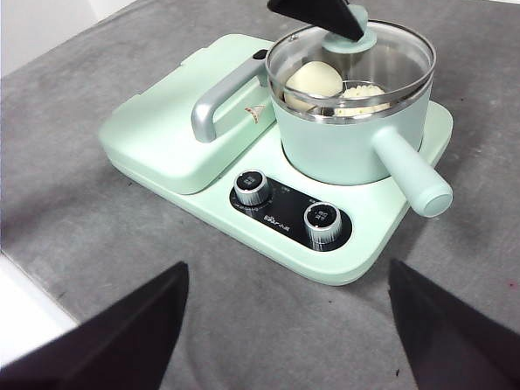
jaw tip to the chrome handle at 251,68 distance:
349 mm.
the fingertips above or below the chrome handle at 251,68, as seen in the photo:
Below.
